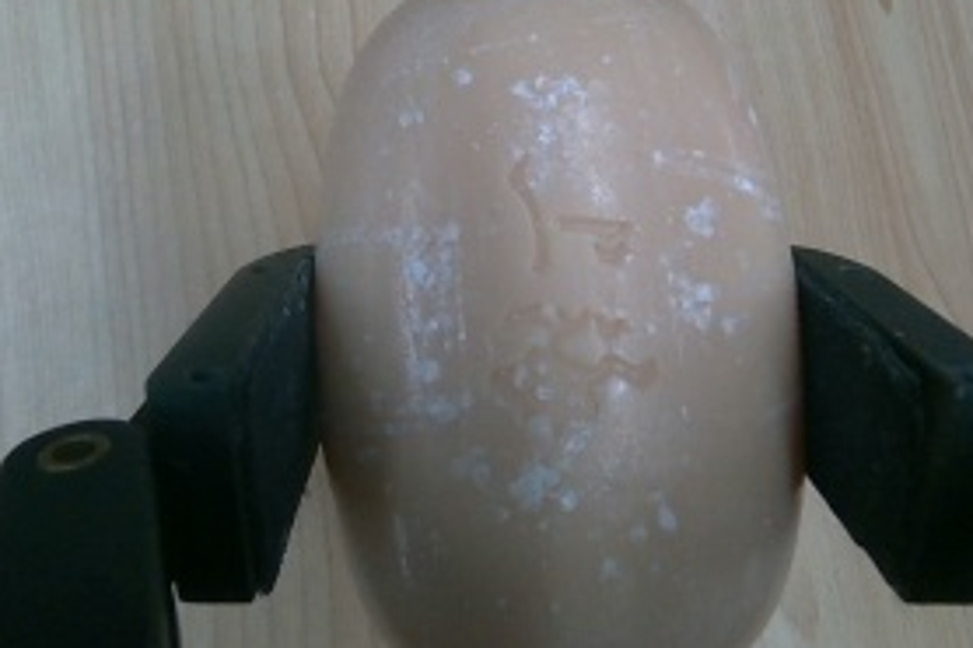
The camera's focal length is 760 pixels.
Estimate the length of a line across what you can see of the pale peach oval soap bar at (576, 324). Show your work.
Physical size ≈ 5.3 cm
Endpoints: (320, 324), (796, 324)
Size in the image = 796 - 320 = 476 px
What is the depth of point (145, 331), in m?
0.196
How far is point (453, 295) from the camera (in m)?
0.076
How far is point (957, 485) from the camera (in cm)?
6.7
